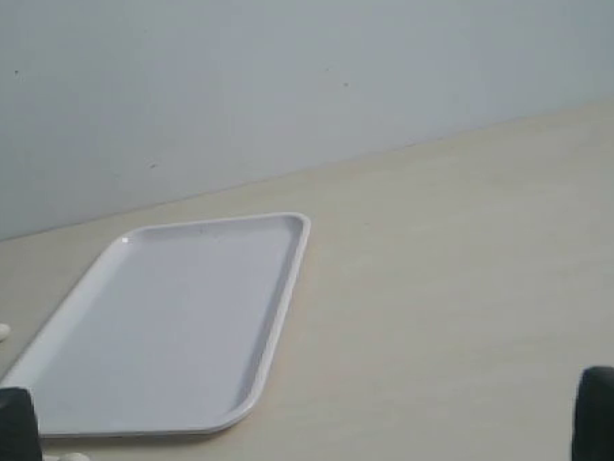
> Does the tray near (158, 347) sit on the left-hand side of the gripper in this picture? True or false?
True
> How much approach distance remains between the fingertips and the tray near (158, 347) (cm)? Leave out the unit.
33.0
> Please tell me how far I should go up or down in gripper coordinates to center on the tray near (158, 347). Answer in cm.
16.9 down
